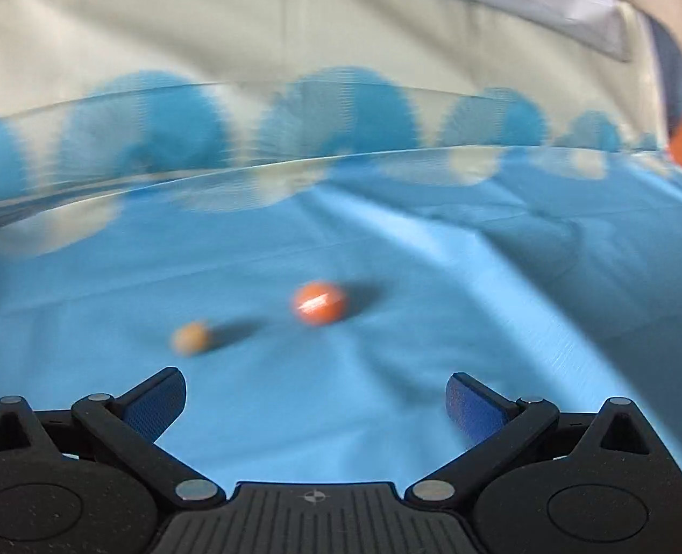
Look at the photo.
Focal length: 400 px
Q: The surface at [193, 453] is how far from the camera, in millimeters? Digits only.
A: 232
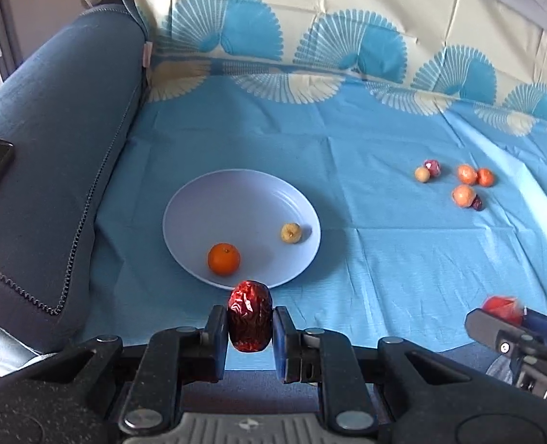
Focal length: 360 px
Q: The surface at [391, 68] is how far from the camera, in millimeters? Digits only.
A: 752
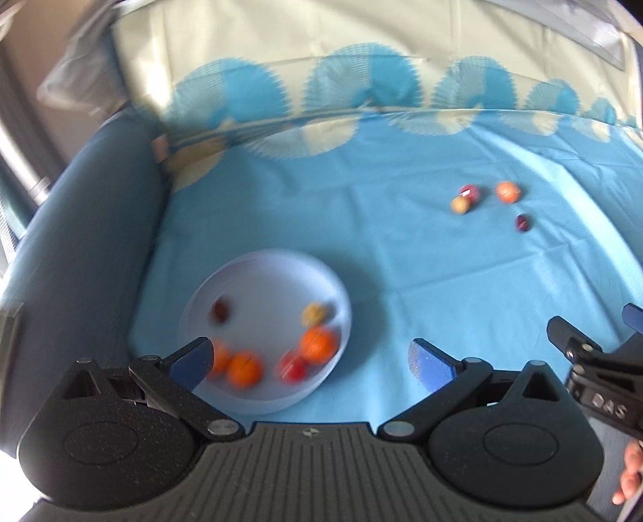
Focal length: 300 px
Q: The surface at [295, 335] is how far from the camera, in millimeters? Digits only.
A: 331
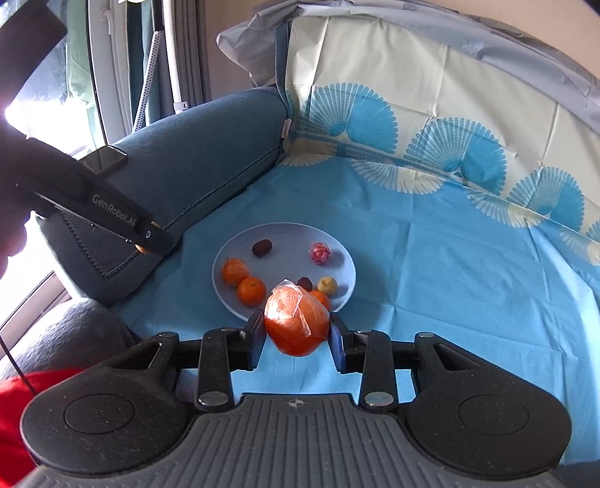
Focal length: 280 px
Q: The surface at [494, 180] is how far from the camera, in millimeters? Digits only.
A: 560
